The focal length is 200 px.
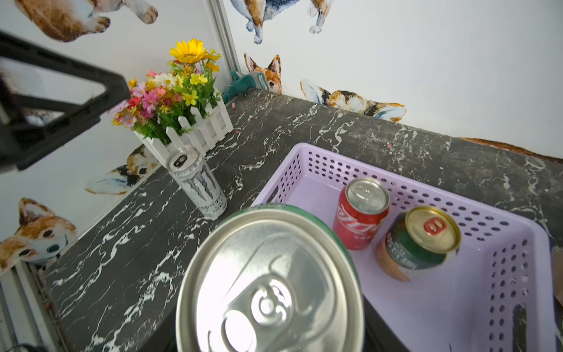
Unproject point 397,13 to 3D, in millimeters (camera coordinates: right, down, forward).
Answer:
(246, -304, 389)

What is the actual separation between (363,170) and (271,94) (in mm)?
452

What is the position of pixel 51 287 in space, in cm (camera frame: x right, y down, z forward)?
(-44.3, 20.2, 39.3)

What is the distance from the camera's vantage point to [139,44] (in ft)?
1.59

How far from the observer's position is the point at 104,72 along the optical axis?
0.15 metres

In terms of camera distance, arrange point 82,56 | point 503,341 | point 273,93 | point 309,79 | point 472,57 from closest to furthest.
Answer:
point 503,341
point 472,57
point 82,56
point 309,79
point 273,93

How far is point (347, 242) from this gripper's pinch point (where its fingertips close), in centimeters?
25.3

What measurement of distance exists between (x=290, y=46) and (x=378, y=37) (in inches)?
9.27

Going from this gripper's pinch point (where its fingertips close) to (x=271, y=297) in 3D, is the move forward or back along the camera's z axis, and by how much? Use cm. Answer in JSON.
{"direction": "back", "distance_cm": 3.0}

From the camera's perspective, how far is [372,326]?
0.243ft

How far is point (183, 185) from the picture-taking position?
331mm

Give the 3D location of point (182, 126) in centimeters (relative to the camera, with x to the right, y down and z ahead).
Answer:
(-21.3, -11.4, 46.5)

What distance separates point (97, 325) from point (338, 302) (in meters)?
0.47

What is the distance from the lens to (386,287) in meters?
0.30

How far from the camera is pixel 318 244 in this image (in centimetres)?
6.9

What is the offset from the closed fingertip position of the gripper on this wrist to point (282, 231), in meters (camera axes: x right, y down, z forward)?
(0.003, -0.033, -0.023)

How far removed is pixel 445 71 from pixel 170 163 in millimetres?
557

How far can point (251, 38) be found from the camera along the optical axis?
62.5 centimetres

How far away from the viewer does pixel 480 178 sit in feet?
1.24

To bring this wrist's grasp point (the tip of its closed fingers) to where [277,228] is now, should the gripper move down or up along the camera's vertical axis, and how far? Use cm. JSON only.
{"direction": "up", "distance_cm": 3.3}

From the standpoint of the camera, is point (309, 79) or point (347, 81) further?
point (309, 79)

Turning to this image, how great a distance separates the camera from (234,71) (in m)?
0.72

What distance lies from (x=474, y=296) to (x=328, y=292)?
0.36 m

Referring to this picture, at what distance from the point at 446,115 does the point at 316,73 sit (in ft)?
1.09

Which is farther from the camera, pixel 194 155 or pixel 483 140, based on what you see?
pixel 483 140

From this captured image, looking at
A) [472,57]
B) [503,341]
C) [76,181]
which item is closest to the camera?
[503,341]
